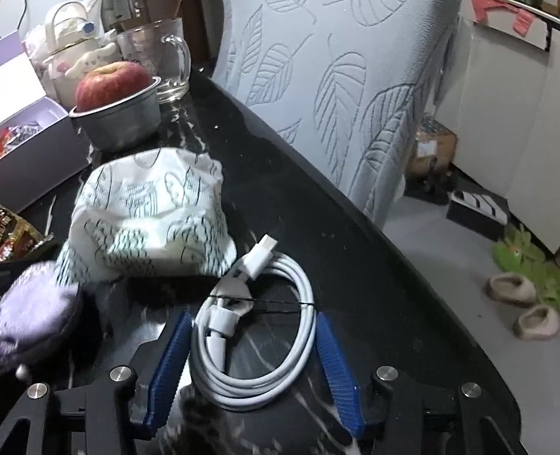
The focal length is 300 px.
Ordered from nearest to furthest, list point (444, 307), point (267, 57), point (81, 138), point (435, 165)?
point (444, 307), point (81, 138), point (267, 57), point (435, 165)

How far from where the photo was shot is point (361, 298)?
139mm

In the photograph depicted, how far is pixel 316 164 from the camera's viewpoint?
0.374 m

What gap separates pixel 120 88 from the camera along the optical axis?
21.1 cm

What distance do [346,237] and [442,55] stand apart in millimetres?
225

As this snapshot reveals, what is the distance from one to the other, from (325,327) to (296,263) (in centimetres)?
4.4

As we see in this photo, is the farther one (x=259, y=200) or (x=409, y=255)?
(x=409, y=255)

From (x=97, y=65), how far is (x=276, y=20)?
28.8cm

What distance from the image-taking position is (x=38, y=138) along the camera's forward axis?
194 mm

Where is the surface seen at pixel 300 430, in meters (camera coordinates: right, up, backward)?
(0.010, -0.078, -0.096)

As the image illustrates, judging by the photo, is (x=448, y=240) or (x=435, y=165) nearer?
(x=448, y=240)

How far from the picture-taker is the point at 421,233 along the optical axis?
115.9cm

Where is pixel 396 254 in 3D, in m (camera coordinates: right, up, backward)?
(0.066, -0.015, -0.159)

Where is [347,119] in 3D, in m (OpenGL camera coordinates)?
(0.080, 0.125, -0.326)

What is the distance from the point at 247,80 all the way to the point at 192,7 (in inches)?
143.39

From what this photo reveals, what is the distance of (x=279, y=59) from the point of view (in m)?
0.404

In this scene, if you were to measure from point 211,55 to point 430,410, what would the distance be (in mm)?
4184

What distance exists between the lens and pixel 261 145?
24.7 cm

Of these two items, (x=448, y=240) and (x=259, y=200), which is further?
(x=448, y=240)

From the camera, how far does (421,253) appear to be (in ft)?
3.558

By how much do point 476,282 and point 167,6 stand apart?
405.4 centimetres

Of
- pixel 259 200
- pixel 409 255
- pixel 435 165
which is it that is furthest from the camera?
pixel 435 165

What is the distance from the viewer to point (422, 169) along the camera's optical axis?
135.1 cm
